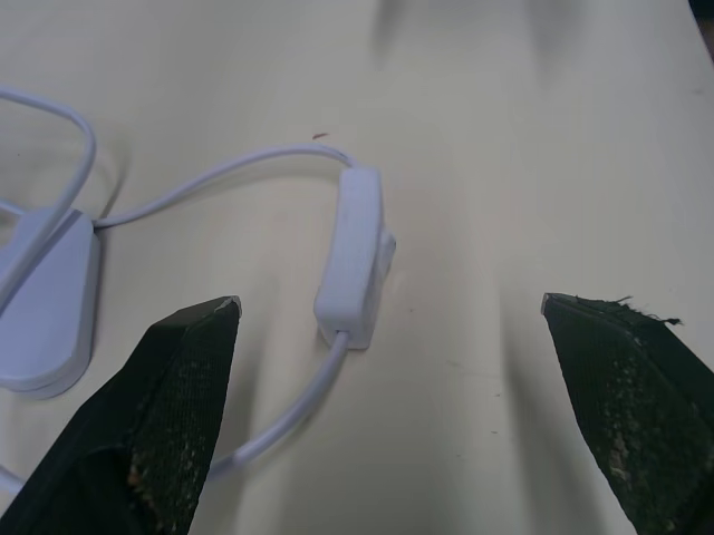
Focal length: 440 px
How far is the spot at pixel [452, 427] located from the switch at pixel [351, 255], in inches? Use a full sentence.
From the spot at pixel [452, 427] to the switch at pixel [351, 255] it is 2.1 in.

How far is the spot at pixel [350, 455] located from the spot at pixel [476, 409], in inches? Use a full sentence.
From the spot at pixel [350, 455] to the spot at pixel [476, 409] it is 1.4 in.

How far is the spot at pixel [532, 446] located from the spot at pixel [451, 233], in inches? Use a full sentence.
From the spot at pixel [532, 446] to the spot at pixel [451, 233] it is 2.8 in.

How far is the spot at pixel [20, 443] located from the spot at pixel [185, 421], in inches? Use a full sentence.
From the spot at pixel [20, 443] to the spot at pixel [185, 421] it is 4.0 in.

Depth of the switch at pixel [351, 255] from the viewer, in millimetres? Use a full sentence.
The switch at pixel [351, 255] appears at a camera distance of 125 mm.

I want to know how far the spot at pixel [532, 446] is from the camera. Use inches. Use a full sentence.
The camera is separated from the spot at pixel [532, 446] by 4.5 in.

